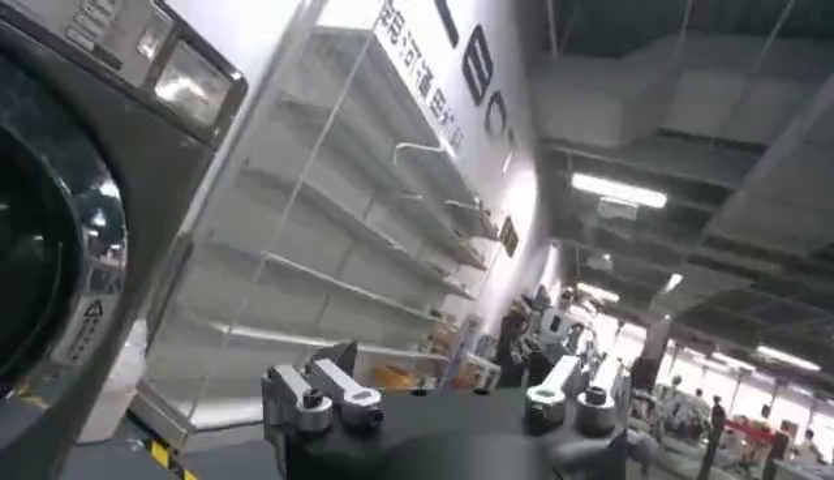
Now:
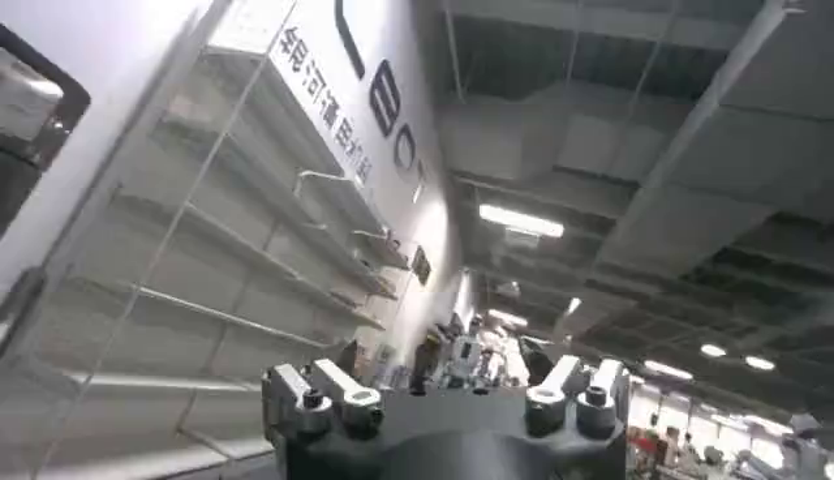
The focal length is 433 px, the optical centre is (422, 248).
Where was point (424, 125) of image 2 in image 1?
[515, 91]
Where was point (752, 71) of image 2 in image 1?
out of view
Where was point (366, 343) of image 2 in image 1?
[455, 312]
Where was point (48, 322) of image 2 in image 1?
[195, 281]
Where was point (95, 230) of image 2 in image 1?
[228, 201]
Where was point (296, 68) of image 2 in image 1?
[394, 40]
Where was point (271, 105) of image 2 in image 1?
[373, 79]
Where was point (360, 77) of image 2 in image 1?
[454, 45]
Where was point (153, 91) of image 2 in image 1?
[271, 73]
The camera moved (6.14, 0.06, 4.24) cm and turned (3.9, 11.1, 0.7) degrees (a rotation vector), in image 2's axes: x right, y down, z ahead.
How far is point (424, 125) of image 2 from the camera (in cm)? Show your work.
In image 1: (515, 91)
Lens distortion: small
Corrected for the turn = (515, 91) rotated by (-3.9, -11.1, -0.7) degrees = (427, 126)
Parallax in x = 427 - 424 = 3 px, too small to triangulate
Depth by eye ≈ 498.6 cm
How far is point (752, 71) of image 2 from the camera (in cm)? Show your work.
In image 1: out of view, so can't triangulate
Depth by eye ≈ 280.4 cm
